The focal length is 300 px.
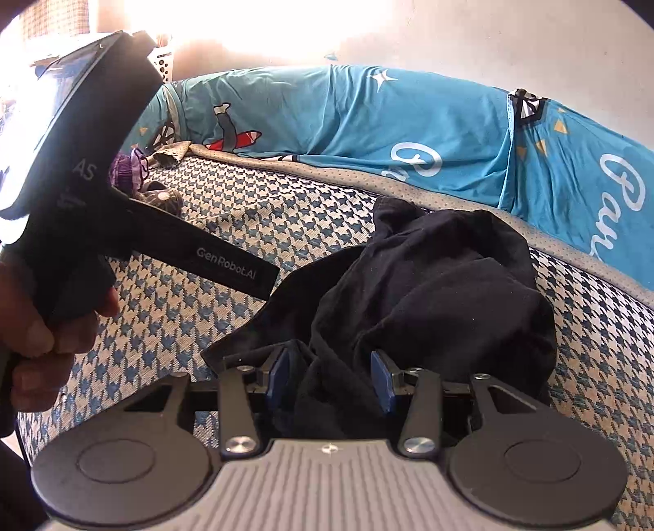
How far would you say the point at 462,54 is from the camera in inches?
12.93

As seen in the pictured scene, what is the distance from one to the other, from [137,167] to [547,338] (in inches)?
17.16

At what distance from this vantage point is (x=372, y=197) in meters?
0.387

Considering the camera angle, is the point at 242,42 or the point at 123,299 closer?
the point at 123,299

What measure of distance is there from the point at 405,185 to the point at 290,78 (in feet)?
0.901

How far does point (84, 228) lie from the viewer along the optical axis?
0.092m

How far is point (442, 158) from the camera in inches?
13.99

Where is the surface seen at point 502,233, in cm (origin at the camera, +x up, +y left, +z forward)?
(4.5, -15.5, 24.1)

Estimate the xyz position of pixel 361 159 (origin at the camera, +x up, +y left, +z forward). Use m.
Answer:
(0.177, -0.047, 0.411)

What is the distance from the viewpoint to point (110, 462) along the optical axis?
42mm

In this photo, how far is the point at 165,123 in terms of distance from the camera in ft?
1.827

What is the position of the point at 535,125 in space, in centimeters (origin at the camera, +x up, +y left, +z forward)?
(19.5, -25.4, 27.6)

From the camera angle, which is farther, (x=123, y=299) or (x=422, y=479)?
(x=123, y=299)

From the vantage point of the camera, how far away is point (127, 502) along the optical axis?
0.034 m

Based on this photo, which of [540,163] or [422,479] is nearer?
[422,479]

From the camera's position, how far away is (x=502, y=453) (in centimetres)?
4.8

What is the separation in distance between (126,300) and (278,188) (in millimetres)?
255

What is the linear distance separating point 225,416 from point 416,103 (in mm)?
417

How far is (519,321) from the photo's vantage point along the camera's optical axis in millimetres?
130

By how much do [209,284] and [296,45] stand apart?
0.494m

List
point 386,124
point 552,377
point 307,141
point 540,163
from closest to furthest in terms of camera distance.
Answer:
point 552,377 → point 540,163 → point 386,124 → point 307,141

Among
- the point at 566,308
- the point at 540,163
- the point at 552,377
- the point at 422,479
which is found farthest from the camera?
the point at 540,163

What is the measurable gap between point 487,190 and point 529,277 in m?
0.180
